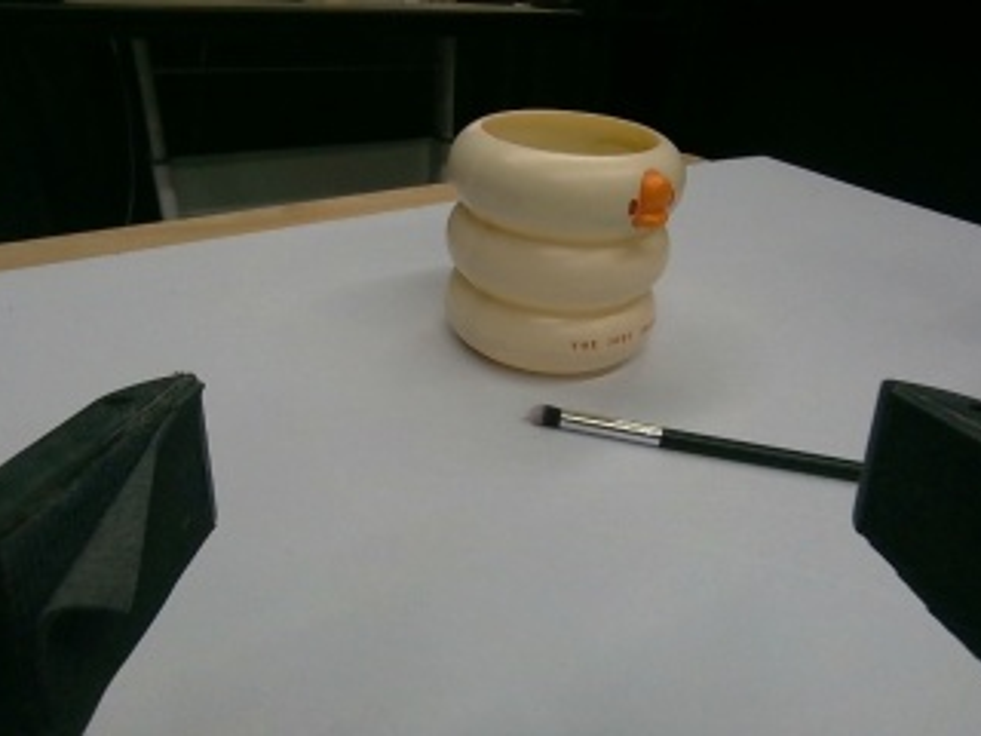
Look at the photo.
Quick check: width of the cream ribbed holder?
Approximately 9.4 cm.
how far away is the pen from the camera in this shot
About 27.3 cm from the camera.
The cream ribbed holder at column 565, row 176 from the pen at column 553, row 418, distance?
Around 9.6 cm, point to point.
